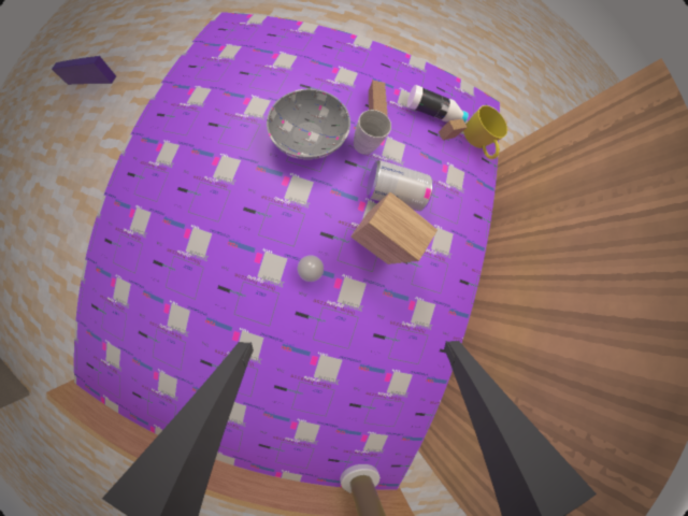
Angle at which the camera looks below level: 81 deg
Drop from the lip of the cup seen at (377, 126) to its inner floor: 7.8 cm
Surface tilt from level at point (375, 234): 89 deg
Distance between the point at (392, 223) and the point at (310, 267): 15.9 cm
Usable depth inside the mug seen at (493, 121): 7.3 cm
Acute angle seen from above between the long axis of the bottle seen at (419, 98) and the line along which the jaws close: 12 deg
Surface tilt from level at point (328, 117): 39 deg
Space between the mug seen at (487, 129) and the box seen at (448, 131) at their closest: 2.7 cm
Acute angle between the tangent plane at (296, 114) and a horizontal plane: 36 deg
